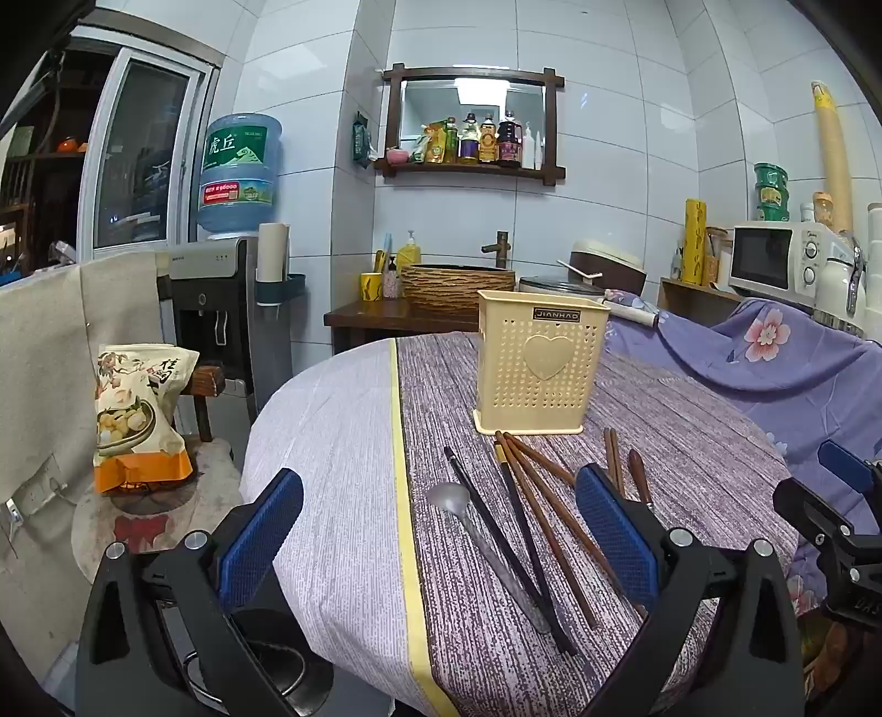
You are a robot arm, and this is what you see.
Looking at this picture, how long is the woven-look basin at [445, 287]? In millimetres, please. 342 mm.
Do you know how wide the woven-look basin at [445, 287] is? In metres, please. 0.136 m.
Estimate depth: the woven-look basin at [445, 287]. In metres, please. 0.958 m.
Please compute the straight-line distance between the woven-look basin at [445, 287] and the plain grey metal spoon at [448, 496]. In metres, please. 0.768 m.
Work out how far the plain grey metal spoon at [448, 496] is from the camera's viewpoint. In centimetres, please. 27.3 cm.
